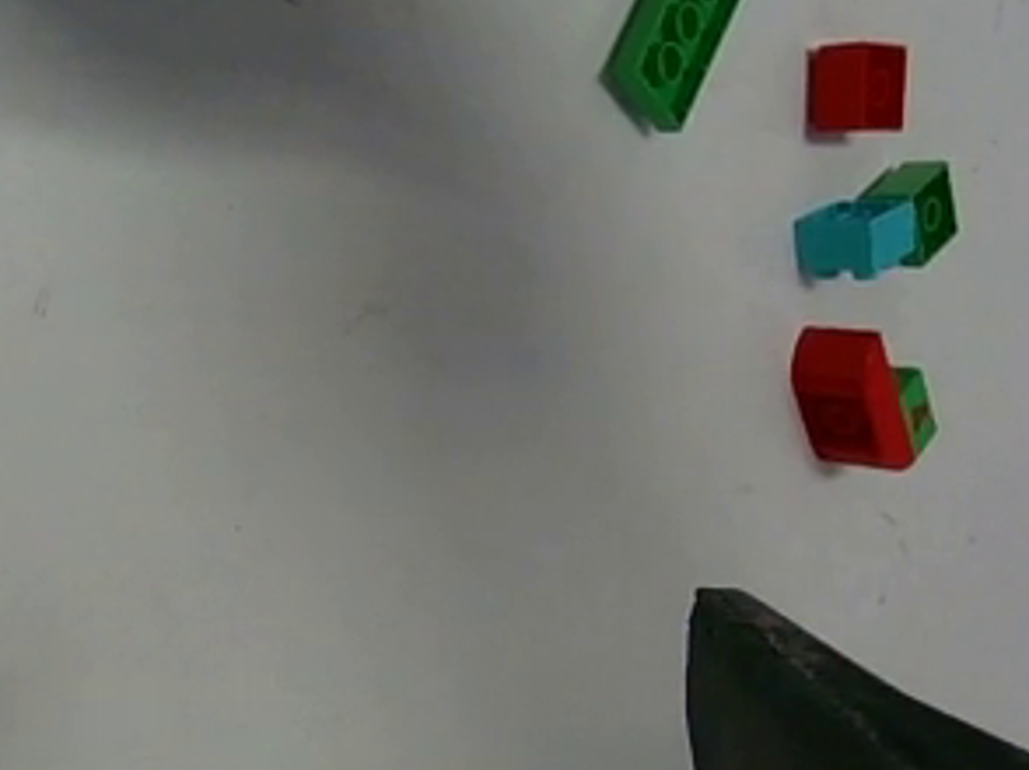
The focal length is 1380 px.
I'm about to grab the red lego located at (859,82). How wide is it?
Answer:
About 3.6 centimeters
